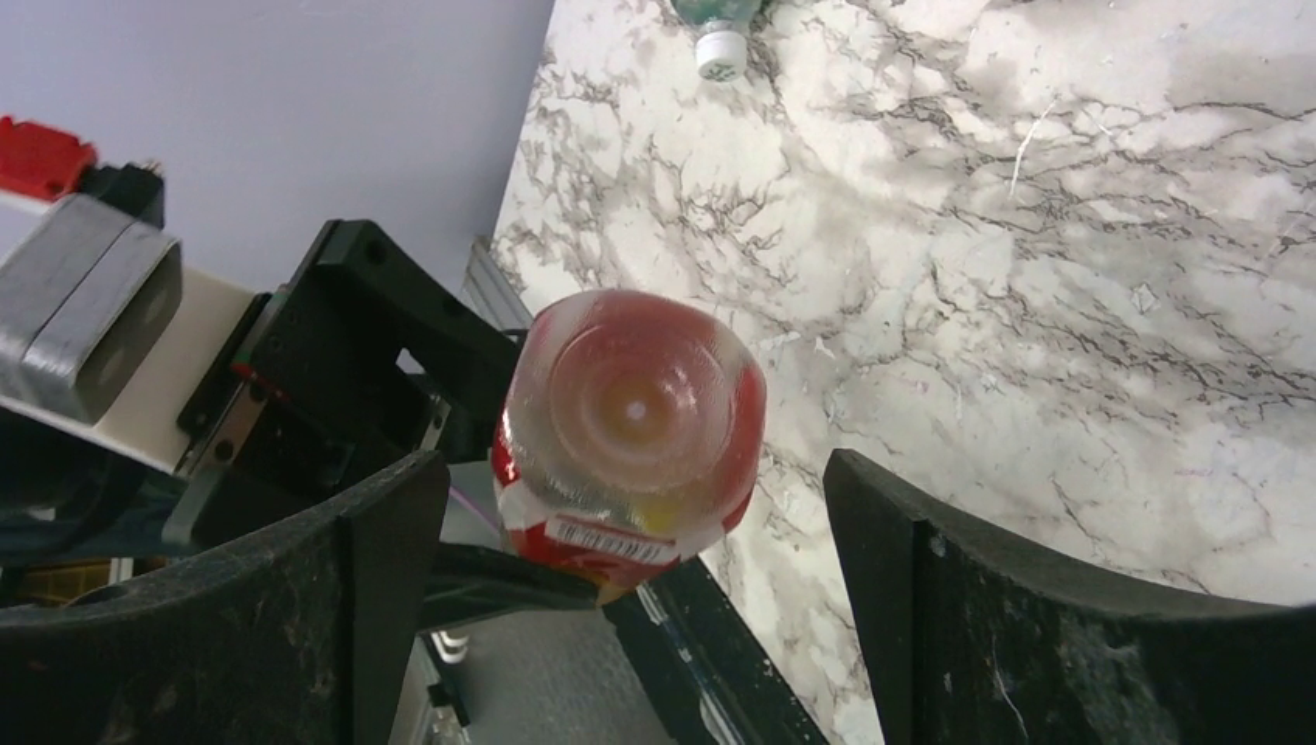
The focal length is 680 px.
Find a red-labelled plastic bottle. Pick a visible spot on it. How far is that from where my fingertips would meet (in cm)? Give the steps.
Where the fingertips would meet: pixel (631, 460), depth: about 14.9 cm
Red-labelled plastic bottle: pixel (627, 443), depth: about 16.3 cm
Ahead = object depth - fingertip depth = 16.3 - 14.9 = 1.4 cm
Right of the fingertips: about -0.2 cm
Down from the fingertips: about -0.2 cm
Total distance = sqrt(ahead^2 + right^2 + down^2) = sqrt(1.4^2 + (-0.2)^2 + (-0.2)^2) = 1.4 cm
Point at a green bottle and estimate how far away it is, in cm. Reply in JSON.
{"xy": [719, 38], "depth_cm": 39.2}
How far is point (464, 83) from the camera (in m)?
0.708
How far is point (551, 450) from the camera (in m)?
0.157
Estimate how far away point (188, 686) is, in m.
0.067
